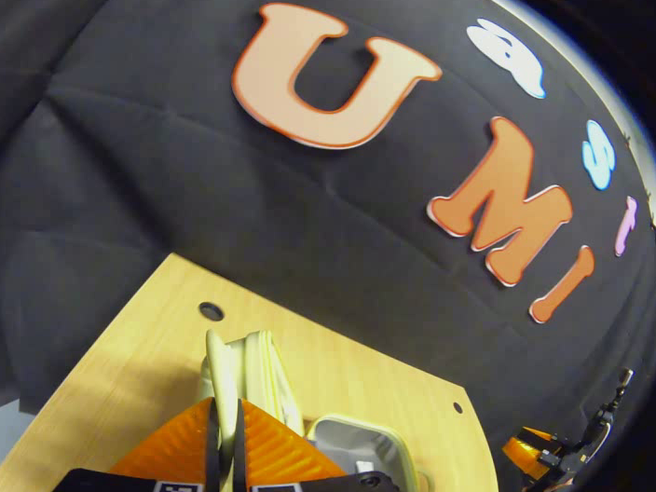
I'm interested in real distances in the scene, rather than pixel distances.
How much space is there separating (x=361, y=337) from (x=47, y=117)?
1.007 meters

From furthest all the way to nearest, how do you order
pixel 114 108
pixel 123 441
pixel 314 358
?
pixel 314 358 > pixel 114 108 > pixel 123 441

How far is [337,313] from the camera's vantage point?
0.755 m

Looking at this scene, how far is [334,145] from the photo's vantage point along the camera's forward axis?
557mm

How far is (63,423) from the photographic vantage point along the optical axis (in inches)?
6.95

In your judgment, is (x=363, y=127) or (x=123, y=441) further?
(x=363, y=127)

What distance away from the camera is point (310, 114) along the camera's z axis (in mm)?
524

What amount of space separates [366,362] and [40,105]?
1121mm

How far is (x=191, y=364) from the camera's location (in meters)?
0.419

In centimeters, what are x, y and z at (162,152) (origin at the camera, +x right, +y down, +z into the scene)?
(-32.9, -23.7, 53.1)

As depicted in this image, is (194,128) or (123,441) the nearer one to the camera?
(123,441)

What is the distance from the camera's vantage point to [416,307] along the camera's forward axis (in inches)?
29.66

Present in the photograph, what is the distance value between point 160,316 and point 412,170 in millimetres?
601

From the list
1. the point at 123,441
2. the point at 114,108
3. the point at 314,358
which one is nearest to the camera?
the point at 123,441

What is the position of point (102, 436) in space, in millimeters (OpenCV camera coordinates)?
(-240, 256, 202)

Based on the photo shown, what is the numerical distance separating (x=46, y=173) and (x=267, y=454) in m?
0.739

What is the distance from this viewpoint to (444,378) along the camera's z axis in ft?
2.931

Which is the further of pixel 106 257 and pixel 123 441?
pixel 106 257

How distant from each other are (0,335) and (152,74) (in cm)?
93.5

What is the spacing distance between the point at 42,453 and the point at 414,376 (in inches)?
38.77

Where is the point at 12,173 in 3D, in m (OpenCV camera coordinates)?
(-0.657, -0.220, 0.359)

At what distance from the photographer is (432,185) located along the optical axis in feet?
1.988

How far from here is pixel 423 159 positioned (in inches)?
22.78
